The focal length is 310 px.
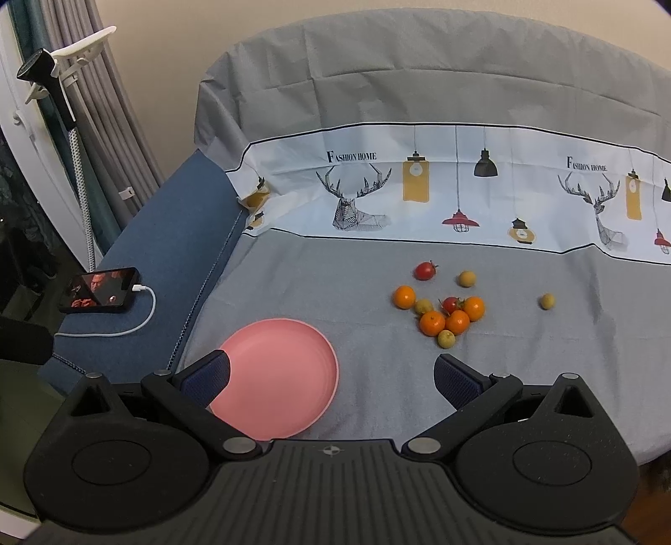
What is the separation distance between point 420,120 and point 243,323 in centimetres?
55.5

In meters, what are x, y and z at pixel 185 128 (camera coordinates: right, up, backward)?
(-0.499, 0.520, -0.889)

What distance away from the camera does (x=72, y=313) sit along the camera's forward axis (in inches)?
14.43

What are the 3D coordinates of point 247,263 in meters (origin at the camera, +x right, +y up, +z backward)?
(-0.172, 0.037, -0.611)

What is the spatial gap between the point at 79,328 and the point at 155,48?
2.899 ft

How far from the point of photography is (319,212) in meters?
0.703

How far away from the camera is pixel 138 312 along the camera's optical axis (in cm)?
39.2

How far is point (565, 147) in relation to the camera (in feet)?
1.820

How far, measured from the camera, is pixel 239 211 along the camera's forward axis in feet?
2.303

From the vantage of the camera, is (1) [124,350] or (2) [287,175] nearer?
(1) [124,350]

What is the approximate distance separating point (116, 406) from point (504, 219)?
0.711 m

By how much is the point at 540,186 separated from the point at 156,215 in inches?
32.96

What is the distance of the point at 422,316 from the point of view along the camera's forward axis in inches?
18.44

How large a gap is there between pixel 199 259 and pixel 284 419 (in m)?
0.331

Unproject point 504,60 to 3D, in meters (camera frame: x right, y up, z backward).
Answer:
(0.383, 0.497, -0.495)

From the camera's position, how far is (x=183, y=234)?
1.721ft

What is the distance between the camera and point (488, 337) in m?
0.440

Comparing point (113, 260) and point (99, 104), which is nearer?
point (113, 260)

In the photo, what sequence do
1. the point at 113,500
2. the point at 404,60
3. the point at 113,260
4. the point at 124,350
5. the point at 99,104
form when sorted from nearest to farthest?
1. the point at 113,500
2. the point at 124,350
3. the point at 113,260
4. the point at 404,60
5. the point at 99,104

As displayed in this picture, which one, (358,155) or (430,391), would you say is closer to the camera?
(430,391)

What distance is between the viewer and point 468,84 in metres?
0.546

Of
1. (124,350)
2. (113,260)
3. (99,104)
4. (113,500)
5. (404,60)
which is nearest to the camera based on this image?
(113,500)

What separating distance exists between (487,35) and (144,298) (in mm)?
850
